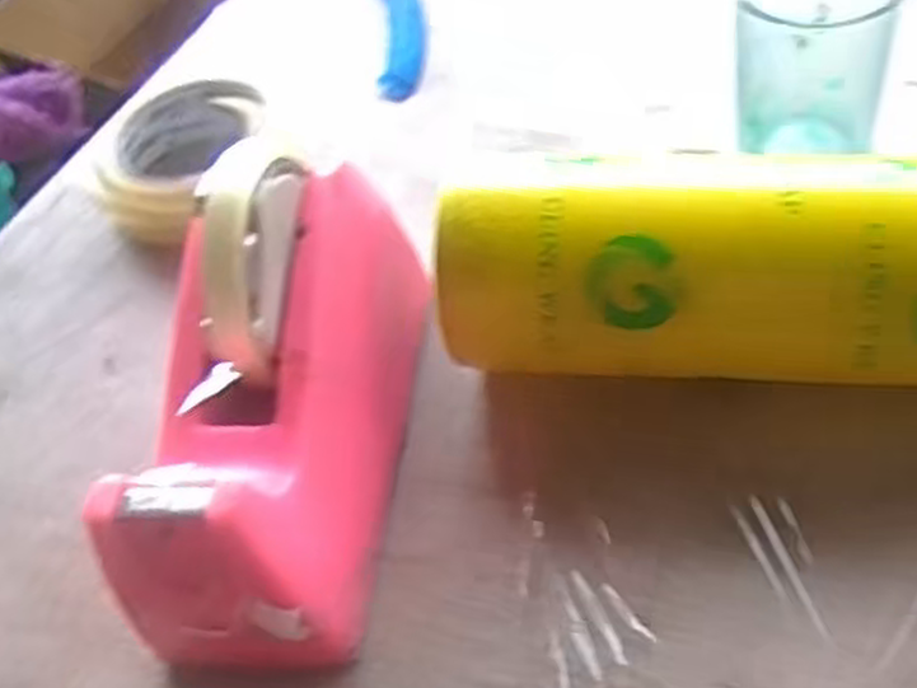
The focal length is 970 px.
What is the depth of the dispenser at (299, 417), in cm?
35.2
